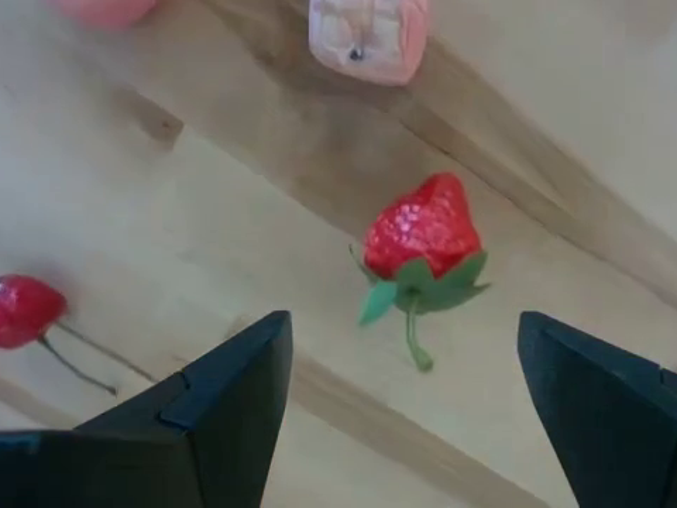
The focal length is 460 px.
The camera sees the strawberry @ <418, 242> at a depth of 112 mm.
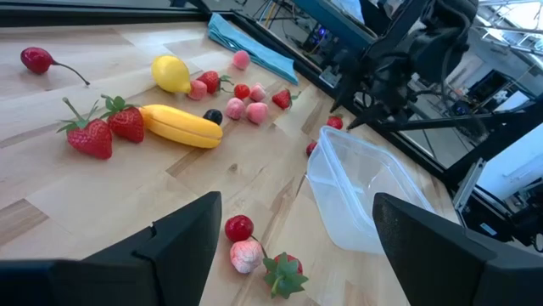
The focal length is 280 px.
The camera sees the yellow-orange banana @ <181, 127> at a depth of 335 mm.
